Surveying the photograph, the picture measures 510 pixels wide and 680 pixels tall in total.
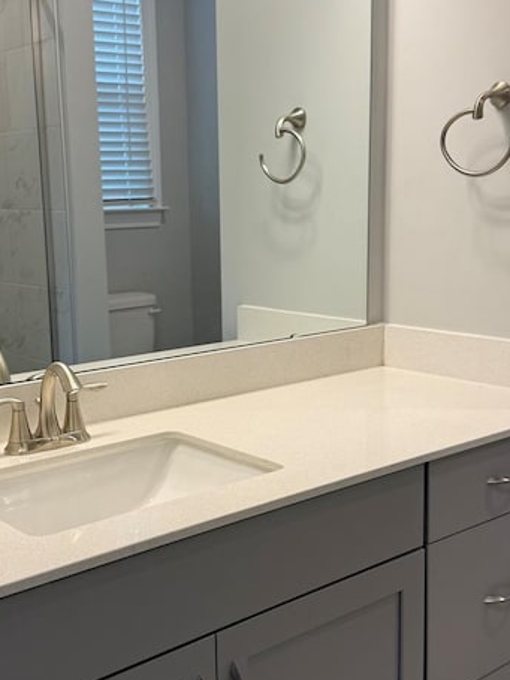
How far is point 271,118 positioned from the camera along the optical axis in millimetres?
2044

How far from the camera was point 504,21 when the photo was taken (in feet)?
6.15

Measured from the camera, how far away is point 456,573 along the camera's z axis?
5.28 feet

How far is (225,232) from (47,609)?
42.5 inches

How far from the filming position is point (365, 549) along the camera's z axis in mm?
1432

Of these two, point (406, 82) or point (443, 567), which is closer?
point (443, 567)

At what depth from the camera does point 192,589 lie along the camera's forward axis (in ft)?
3.93

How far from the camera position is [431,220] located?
208cm

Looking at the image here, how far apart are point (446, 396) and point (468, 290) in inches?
10.8

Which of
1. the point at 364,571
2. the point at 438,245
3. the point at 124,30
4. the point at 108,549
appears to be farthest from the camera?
the point at 438,245

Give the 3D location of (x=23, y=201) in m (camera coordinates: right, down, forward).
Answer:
(-0.41, -0.25, 1.61)

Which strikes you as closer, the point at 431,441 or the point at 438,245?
the point at 431,441

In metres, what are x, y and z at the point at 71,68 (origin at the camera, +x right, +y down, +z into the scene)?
(-0.34, -0.50, 1.66)

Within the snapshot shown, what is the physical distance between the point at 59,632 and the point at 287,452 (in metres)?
0.55

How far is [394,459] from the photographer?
1454mm

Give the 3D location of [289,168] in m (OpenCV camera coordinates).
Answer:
(0.08, -0.39, 2.09)

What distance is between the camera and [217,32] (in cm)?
189

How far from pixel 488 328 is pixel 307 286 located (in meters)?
0.42

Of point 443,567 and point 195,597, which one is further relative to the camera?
point 443,567

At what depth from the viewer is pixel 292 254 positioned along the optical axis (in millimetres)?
2087

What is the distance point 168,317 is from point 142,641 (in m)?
0.83

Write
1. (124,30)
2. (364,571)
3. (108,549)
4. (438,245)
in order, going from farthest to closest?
1. (438,245)
2. (124,30)
3. (364,571)
4. (108,549)

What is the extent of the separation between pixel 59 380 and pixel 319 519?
0.52m
